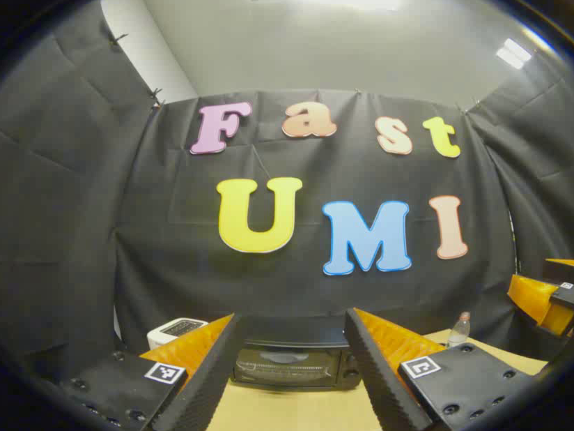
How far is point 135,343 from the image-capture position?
2.320 ft

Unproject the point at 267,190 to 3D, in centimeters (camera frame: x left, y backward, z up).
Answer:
(8.0, -92.4, 12.1)

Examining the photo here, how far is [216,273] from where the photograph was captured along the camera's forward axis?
815mm

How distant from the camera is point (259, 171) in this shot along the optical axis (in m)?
0.957

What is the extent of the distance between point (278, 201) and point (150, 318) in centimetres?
83.0

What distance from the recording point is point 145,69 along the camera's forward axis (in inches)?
45.16

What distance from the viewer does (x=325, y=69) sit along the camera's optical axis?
1681 millimetres

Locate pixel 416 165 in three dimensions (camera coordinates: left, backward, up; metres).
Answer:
(-0.620, -0.916, 0.271)

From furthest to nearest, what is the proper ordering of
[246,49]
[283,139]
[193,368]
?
[246,49]
[283,139]
[193,368]

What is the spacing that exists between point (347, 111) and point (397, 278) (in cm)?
97.6

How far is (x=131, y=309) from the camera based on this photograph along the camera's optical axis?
0.745 m

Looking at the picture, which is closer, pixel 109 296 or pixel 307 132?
pixel 109 296

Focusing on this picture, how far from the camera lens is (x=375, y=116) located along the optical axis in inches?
40.74

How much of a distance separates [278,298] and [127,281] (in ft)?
2.239

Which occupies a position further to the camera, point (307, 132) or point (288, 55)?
point (288, 55)

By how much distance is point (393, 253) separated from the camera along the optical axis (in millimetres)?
803

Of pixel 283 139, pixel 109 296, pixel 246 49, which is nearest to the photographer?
pixel 109 296

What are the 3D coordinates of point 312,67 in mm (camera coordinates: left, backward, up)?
(-244, -1693, 1608)

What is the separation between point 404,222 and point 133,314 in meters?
1.287

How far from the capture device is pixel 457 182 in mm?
867

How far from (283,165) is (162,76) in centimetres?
167.7

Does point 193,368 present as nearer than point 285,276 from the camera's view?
Yes

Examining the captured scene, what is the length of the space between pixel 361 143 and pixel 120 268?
130.3 cm
